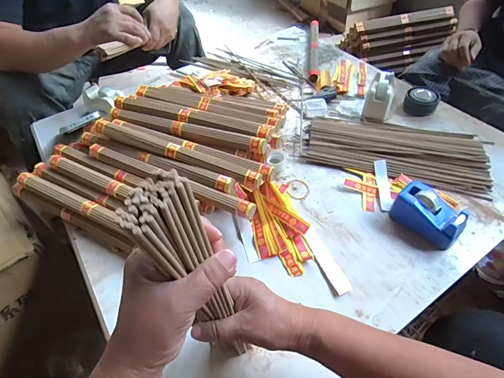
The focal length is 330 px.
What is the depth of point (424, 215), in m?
0.484
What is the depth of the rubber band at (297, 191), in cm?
59.3
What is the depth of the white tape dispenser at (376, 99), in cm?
72.0
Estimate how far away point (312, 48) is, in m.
0.904
